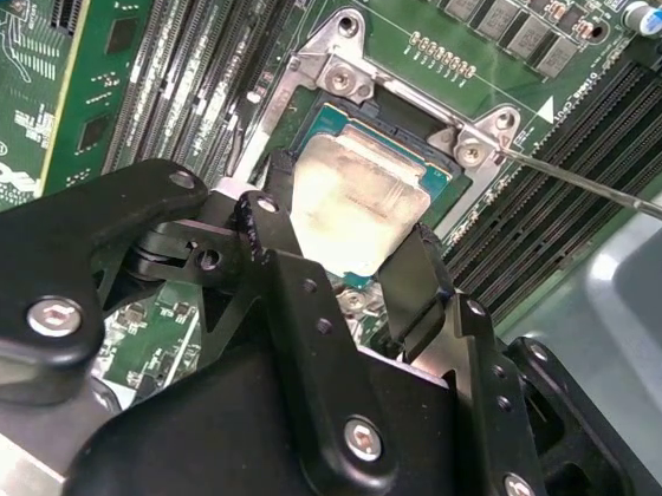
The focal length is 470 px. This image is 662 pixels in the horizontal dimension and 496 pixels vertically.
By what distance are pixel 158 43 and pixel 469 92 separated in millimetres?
91

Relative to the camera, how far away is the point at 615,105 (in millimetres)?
141

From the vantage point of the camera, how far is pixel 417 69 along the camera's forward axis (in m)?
0.135

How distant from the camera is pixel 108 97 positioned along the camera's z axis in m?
0.126

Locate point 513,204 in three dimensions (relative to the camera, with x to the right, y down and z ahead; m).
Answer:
(0.062, -0.015, 0.161)

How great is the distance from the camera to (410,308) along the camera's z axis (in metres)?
0.134

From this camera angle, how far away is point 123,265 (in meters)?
0.095

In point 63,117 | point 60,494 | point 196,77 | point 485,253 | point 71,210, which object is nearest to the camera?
point 60,494

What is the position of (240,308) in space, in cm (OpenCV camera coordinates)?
(-1.8, 1.2, 9.6)

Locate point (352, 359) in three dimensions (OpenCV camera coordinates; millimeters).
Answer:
(3, 18, 76)

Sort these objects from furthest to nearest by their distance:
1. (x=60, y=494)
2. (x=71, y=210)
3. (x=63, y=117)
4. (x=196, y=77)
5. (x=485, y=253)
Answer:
(x=485, y=253) > (x=196, y=77) > (x=63, y=117) > (x=71, y=210) > (x=60, y=494)

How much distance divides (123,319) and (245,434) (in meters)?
0.154

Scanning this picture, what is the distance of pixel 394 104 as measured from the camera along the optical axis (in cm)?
14.1

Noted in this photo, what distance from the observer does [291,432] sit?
0.066 metres

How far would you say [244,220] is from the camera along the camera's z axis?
0.354ft

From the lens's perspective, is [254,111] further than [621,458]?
Yes

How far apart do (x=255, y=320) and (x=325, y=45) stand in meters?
0.082

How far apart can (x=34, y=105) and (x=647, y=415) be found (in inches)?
8.10

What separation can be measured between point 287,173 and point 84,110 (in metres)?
0.056

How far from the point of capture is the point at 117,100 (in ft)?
0.437

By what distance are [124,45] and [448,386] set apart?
11.4cm

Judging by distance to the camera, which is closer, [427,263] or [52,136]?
[52,136]
